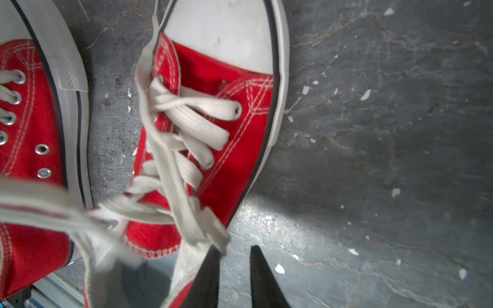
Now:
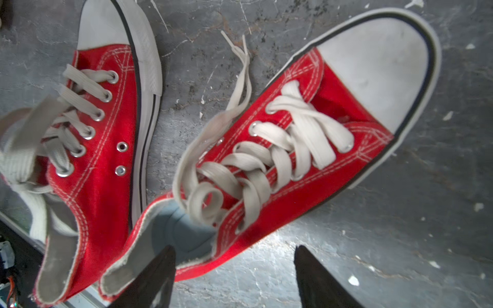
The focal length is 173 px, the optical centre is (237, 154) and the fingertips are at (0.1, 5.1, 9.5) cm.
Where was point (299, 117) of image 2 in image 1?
[172, 111]
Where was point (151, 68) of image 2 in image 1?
[65, 63]
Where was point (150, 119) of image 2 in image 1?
[78, 117]
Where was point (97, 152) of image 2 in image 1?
[12, 156]
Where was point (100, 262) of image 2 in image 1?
[35, 261]
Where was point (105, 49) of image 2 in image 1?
[5, 47]
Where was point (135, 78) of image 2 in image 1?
[46, 75]
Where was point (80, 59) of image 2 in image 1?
out of view
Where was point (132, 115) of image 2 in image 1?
[49, 115]
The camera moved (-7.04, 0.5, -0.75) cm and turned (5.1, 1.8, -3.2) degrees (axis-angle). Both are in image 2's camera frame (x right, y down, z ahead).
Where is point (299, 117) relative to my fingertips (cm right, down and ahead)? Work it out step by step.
Match in image 1: (172, 111)
Lens distortion: small
Without the rotation = (172, 111) rotated by (-5.1, -1.8, 3.2) degrees = (169, 123)
Disparity in x = 169 - 299 = -130 px
Pixels from centre = 169 - 237 = -68 px
Depth = (focal length × move right - pixels from centre × move ahead) / disparity = (173 × (-7.04) - (-68) × (-0.75)) / (-130) = (-1217.92 - 51) / (-130) = -1268.92 / (-130) = 9.8 cm
Right of the camera ≈ 3.5 cm
Down from the camera ≈ -1.9 cm
From the fingertips = (right, down, depth) - fingertips = (3.5, -1.9, 9.8) - (0.1, 5.1, 9.5) = (3.4, -7.0, 0.3) cm
Between the fingers? no
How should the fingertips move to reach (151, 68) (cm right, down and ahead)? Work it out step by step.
Match in image 1: (65, 63)
Lens distortion: small
Without the rotation = (65, 63) rotated by (-5.1, -1.8, 3.2) degrees = (67, 70)
Disparity in x = 67 - 151 = -84 px
Pixels from centre = 67 - 237 = -170 px
Depth = (focal length × move right - pixels from centre × move ahead) / disparity = (173 × (-7.04) - (-170) × (-0.75)) / (-84) = (-1217.92 - 127.5) / (-84) = -1345.42 / (-84) = 16.0 cm
Right of the camera ≈ -8.0 cm
Down from the camera ≈ -7.4 cm
From the fingertips = (right, down, depth) - fingertips = (-8.0, -7.4, 16.0) - (0.1, 5.1, 9.5) = (-8.1, -12.5, 6.5) cm
Between the fingers? no
